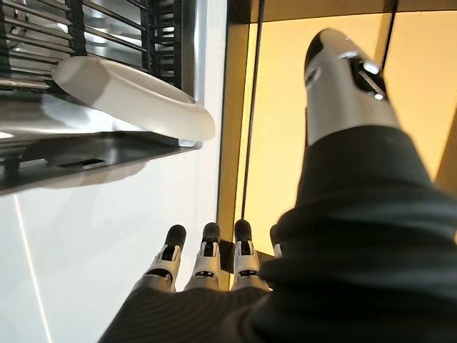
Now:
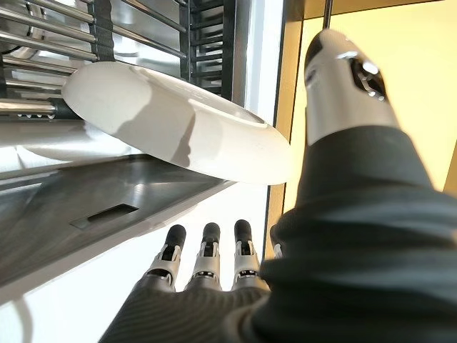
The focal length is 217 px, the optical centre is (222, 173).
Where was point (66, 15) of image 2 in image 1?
[49, 20]
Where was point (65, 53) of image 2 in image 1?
[50, 48]
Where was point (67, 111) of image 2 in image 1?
[57, 88]
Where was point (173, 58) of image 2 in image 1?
[136, 51]
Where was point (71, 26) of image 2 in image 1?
[53, 28]
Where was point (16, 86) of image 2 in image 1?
[16, 71]
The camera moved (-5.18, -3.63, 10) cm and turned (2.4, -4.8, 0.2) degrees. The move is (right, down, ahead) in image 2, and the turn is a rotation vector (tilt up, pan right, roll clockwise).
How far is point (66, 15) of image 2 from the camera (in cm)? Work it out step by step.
Same point in image 1: (49, 20)
Lens distortion: small
Without the rotation = (49, 20) rotated by (-2.4, 4.8, -0.2) degrees = (81, 42)
Disparity in y = 42 - 15 = 27 px
Pixels from centre = 42 - 173 = -131 px
Depth = (focal length * move down - pixels from centre * move ahead) / disparity = (217 * (-3.63) - (-131) * 10) / 27 = (-787.71 - (-1310)) / 27 = 522.29 / 27 = 19.3 cm
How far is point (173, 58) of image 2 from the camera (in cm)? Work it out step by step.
Same point in image 1: (136, 51)
Lens distortion: small
Without the rotation = (136, 51) rotated by (-2.4, 4.8, -0.2) degrees = (158, 66)
Disparity in x = 158 - 173 = -15 px
Pixels from centre = 158 - 222 = -64 px
Depth = (focal length * move right - pixels from centre * move ahead) / disparity = (217 * (-5.18) - (-64) * 10) / (-15) = (-1124.06 - (-640)) / (-15) = -484.06 / (-15) = 32.3 cm
